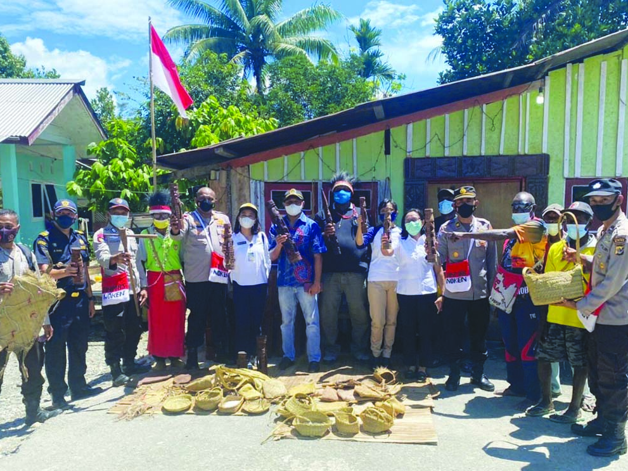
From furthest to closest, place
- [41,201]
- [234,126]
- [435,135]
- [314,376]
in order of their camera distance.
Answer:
[41,201] > [234,126] > [435,135] > [314,376]

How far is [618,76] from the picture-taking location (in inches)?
256

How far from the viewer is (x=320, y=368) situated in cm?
540

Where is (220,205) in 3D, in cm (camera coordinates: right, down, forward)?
(-137, -44, 711)

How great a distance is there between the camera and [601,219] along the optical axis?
3745mm

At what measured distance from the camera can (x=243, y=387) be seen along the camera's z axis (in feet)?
15.5

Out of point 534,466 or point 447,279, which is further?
point 447,279

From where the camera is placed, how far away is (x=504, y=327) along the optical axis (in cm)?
471

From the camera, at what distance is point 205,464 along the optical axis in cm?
358

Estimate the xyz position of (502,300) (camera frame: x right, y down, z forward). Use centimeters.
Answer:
(179, 61, 460)

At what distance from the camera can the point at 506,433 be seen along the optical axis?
13.2ft

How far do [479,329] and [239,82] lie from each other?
1372 centimetres

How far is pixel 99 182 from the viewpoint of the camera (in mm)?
10672

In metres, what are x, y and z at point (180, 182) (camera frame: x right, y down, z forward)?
(-3.01, -1.19, 10.97)

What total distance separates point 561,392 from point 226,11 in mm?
19346

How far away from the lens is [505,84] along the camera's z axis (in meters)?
6.39

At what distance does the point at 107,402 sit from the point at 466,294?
375 centimetres

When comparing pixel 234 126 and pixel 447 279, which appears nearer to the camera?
pixel 447 279

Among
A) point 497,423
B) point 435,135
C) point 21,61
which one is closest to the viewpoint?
point 497,423

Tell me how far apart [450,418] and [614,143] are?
15.0 ft

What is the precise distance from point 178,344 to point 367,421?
247 centimetres

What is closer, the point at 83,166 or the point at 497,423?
the point at 497,423

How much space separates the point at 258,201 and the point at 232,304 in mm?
1635
